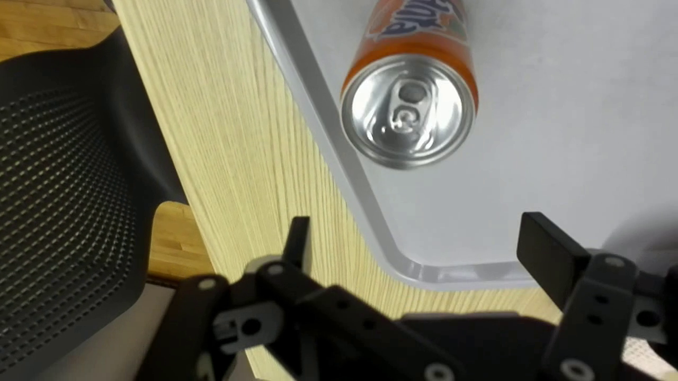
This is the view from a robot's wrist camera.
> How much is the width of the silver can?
~5.3 cm.
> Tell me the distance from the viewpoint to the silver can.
~15.3 cm.
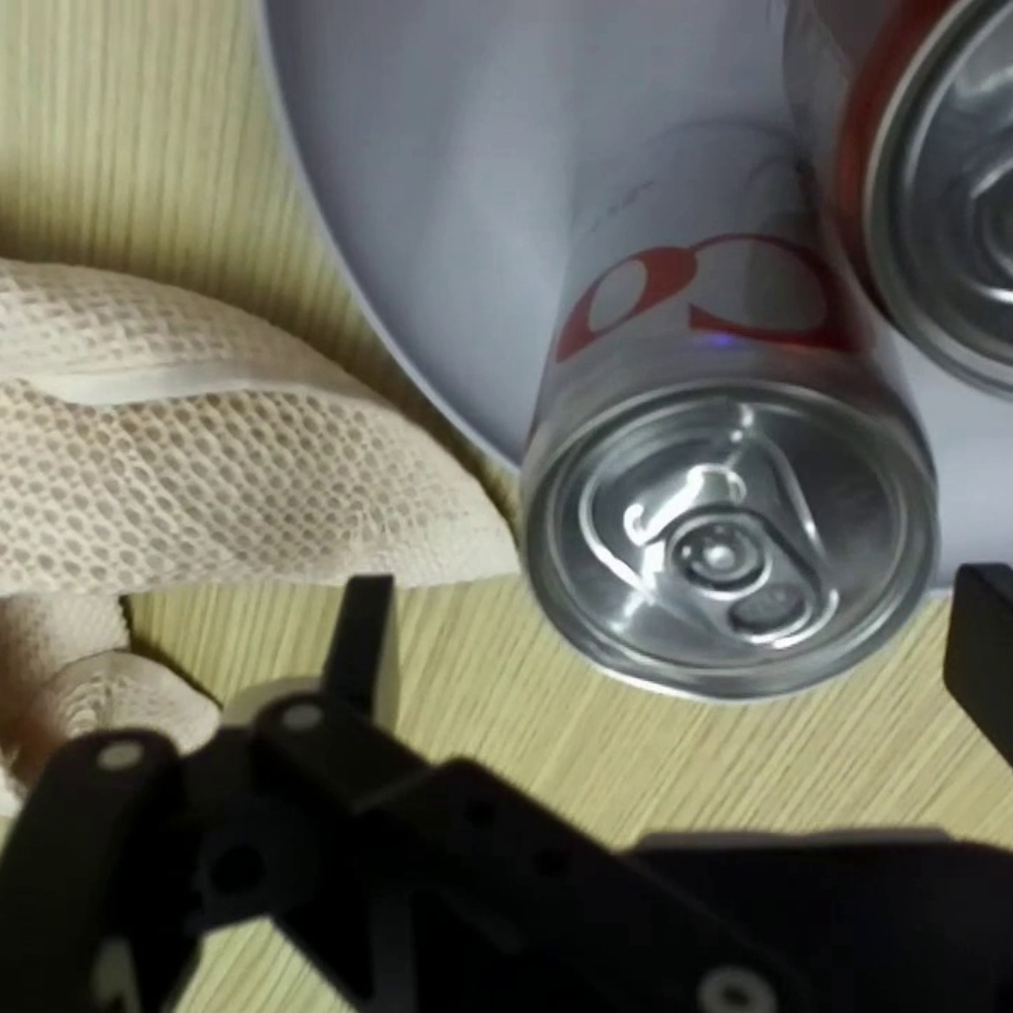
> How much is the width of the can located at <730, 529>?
~4.7 cm.
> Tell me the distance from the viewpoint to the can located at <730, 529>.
~13.3 cm.
